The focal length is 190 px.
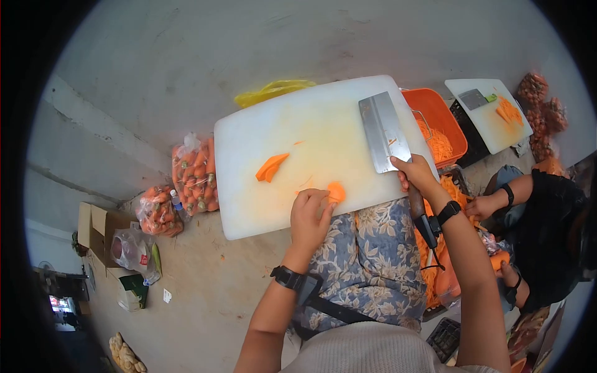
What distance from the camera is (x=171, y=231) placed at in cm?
79.1

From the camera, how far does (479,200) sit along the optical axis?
0.416 metres

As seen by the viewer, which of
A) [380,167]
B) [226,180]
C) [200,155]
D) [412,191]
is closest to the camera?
[412,191]

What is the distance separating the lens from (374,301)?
359mm

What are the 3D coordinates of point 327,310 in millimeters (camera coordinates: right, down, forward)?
(26, 249, 369)

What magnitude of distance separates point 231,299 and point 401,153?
96.5 cm

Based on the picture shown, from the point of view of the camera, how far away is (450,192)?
577mm

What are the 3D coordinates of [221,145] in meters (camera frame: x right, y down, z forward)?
(-0.262, -0.147, 0.475)

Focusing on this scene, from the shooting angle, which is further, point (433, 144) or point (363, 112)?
point (433, 144)

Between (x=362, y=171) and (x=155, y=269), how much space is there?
4.254 feet

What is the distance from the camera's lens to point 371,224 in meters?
0.435

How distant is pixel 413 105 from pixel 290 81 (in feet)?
1.611

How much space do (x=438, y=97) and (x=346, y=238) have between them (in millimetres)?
628

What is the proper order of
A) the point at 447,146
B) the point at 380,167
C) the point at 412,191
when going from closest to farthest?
the point at 412,191
the point at 380,167
the point at 447,146

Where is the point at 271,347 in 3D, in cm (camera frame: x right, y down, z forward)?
(-8.6, 29.4, 28.2)

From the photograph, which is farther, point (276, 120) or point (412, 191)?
point (276, 120)

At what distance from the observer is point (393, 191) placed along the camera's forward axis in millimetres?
425

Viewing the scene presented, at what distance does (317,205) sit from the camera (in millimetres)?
351

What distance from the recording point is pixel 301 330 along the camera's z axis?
0.375 metres

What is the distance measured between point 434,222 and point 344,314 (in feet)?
0.864

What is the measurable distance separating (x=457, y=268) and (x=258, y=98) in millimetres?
801

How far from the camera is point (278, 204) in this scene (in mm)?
435

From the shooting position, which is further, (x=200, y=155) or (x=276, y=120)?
(x=200, y=155)
